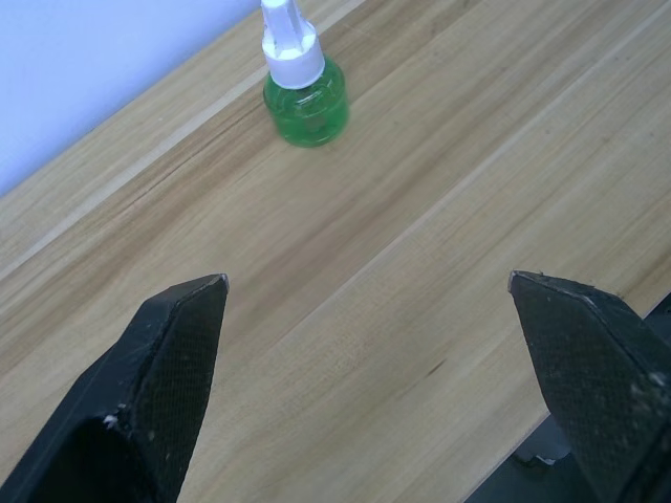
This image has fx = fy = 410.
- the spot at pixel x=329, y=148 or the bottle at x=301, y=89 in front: the bottle at x=301, y=89
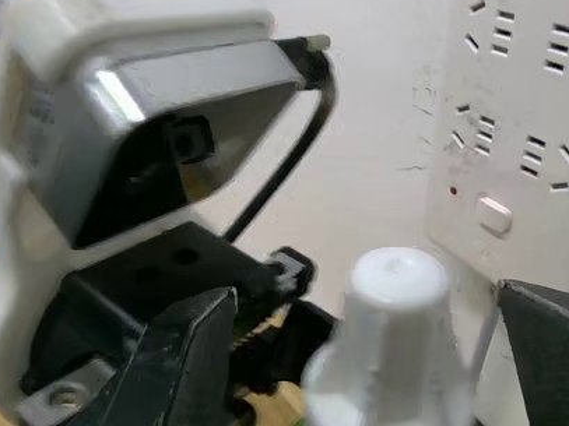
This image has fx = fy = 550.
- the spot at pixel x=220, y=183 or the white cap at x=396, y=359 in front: the white cap at x=396, y=359
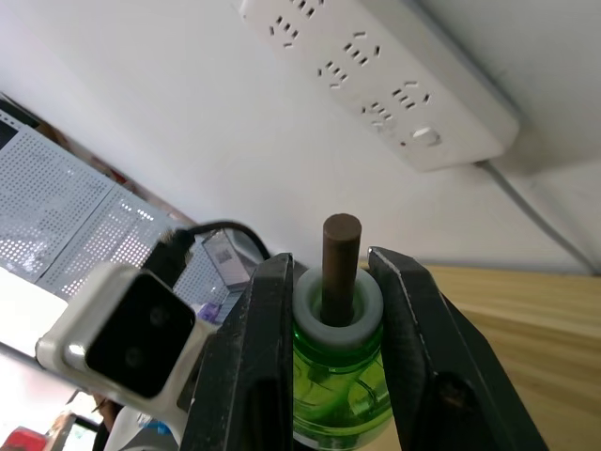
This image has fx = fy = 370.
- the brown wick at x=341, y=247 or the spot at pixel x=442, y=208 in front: the brown wick at x=341, y=247
